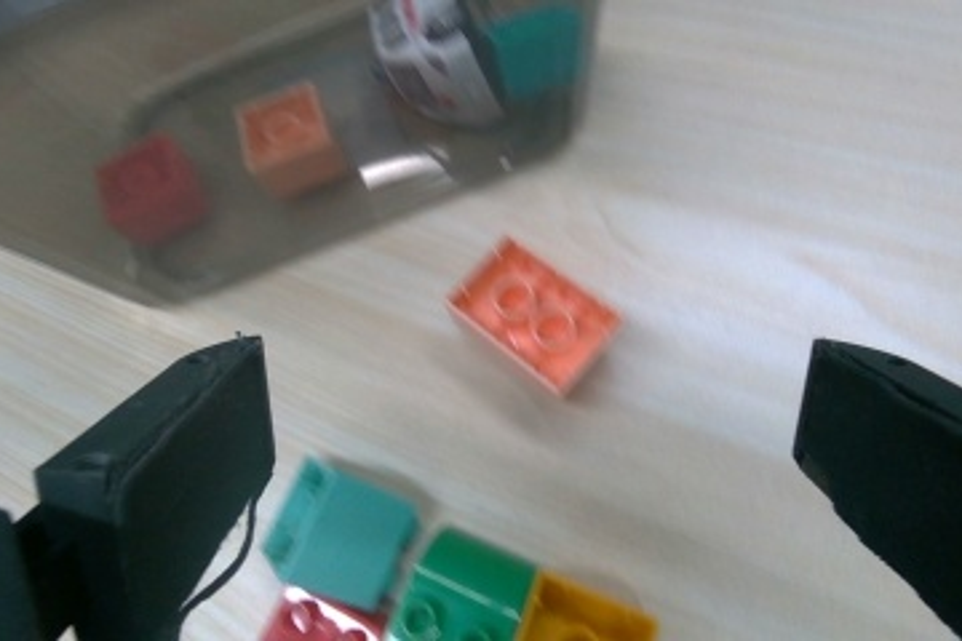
**Question:** Which way, right or left in the camera view, would the orange block at (525, 308) need to slide to close the horizontal gap with the teal block at (346, 527)?
A: left
B: right
**Answer:** A

**Question:** When handing tools across in bottom-to-top image order, which of the orange block at (525, 308) or the green block at (463, 604) passes over last?
A: the green block
B: the orange block
**Answer:** B

**Question:** Cropping slivers off the image's upper edge, which object is lost sooner, the teal block at (346, 527) or the orange block at (525, 308)?
A: the teal block
B: the orange block
**Answer:** B

**Question:** To crop this photo so the orange block at (525, 308) stays in but the teal block at (346, 527) is cut off, which side should I trim from, right or left?
A: right
B: left
**Answer:** B

